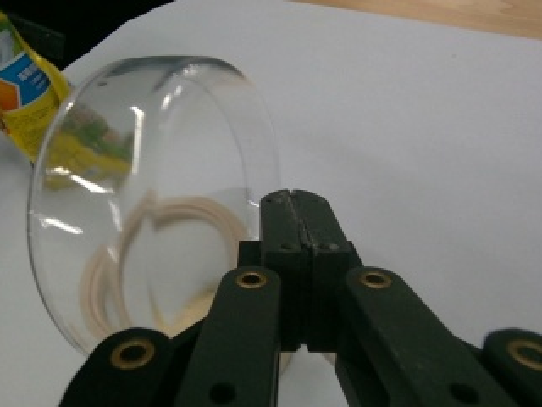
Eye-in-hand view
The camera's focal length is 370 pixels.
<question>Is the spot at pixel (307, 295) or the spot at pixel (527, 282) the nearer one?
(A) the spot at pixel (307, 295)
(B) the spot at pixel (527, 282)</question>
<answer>A</answer>
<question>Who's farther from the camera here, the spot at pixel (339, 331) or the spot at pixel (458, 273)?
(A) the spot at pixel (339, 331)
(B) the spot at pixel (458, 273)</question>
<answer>B</answer>
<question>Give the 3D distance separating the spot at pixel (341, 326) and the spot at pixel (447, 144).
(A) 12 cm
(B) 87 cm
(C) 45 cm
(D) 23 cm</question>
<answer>D</answer>
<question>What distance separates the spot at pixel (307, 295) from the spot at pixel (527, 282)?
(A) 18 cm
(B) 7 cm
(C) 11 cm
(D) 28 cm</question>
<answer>A</answer>
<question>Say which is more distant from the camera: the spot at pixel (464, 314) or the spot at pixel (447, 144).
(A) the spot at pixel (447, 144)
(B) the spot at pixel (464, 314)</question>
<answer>A</answer>
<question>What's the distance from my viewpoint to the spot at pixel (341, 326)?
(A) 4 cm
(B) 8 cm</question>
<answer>B</answer>
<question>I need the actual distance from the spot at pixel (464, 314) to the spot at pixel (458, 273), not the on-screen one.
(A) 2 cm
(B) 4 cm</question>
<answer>A</answer>
